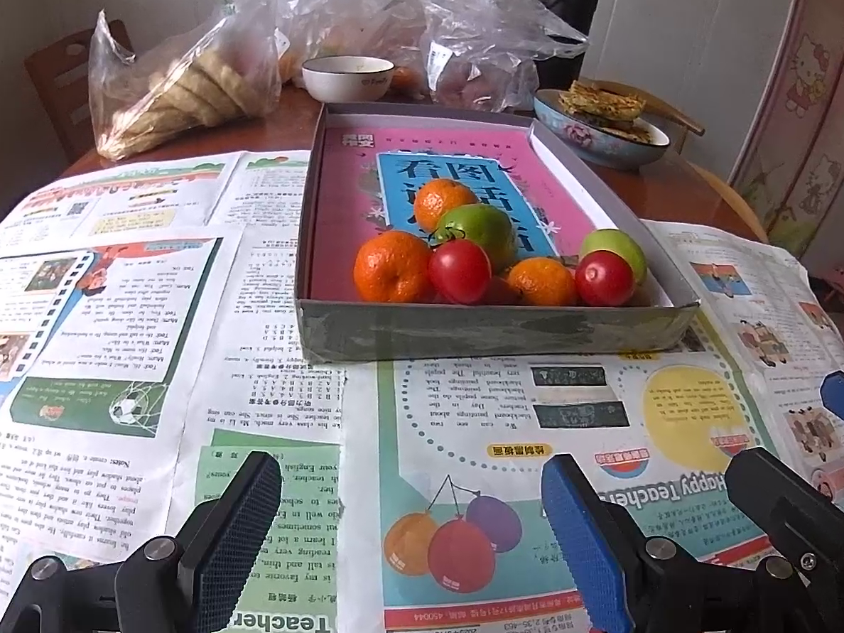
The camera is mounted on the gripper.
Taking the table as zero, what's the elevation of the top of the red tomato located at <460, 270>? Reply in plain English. The top of the red tomato located at <460, 270> is 60 millimeters above the table.
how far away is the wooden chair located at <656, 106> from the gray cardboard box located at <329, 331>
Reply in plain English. The actual distance between the gray cardboard box located at <329, 331> and the wooden chair located at <656, 106> is close to 1355 millimeters.
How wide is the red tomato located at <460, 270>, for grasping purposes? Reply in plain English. A grasp on the red tomato located at <460, 270> requires a jaw opening of about 28 millimeters.
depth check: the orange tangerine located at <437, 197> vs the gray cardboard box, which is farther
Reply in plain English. Checking the orange tangerine located at <437, 197> against the gray cardboard box, the farther from the camera turns out to be the orange tangerine.
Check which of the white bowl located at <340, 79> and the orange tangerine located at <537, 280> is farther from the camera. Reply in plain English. Measured from the camera, the farther of the white bowl located at <340, 79> and the orange tangerine located at <537, 280> is the white bowl.
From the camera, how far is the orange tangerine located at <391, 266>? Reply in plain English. From the lens, the orange tangerine located at <391, 266> is about 199 millimeters away.
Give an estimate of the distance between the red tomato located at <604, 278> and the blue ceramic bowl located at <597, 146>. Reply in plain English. A straight line from the red tomato located at <604, 278> to the blue ceramic bowl located at <597, 146> would be 313 millimeters long.
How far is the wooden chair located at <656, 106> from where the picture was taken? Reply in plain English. Measured from the camera, the wooden chair located at <656, 106> is 1048 millimeters away.
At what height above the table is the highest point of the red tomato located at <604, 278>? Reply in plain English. The top of the red tomato located at <604, 278> is 57 millimeters above the table.
